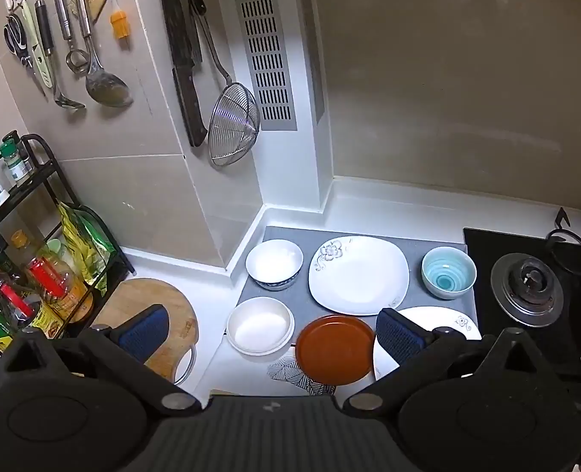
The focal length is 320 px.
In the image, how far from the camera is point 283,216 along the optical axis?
790mm

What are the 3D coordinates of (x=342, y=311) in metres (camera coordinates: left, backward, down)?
(-0.099, -0.588, 0.141)

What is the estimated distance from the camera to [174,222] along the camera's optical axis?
598mm

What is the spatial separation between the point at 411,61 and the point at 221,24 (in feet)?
1.32

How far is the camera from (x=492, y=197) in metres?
0.72

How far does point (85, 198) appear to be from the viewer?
0.64 m

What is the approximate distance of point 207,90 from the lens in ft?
1.58

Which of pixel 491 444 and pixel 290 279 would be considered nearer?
pixel 491 444

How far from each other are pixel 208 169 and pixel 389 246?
0.41m

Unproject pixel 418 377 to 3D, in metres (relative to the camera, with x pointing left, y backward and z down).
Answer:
(-0.034, -0.074, 0.037)

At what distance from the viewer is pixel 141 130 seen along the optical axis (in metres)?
0.46

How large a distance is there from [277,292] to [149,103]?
43.1cm

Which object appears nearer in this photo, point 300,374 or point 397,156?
point 300,374

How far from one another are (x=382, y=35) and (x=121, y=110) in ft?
1.77

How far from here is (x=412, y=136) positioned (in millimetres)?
708

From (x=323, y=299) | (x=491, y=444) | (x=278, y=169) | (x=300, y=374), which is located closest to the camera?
(x=491, y=444)

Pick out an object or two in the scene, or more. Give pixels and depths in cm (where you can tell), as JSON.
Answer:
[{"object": "round wooden board", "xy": [178, 304], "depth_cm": 64.6}, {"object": "bottle rack", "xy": [33, 187], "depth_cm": 49.4}, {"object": "wire strainer", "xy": [233, 127]}]

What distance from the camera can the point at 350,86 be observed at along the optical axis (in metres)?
0.67
